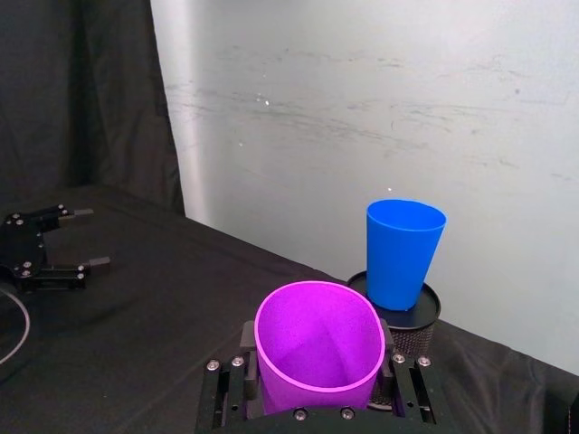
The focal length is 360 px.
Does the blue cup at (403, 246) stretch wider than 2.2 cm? Yes.
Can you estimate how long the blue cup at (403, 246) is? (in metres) Approximately 0.096 m.
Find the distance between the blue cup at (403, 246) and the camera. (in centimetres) 27.0 cm or so.
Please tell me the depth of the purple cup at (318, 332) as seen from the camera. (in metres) About 0.170 m from the camera.
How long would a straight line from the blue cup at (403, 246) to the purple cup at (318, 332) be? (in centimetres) Approximately 12.8 cm.
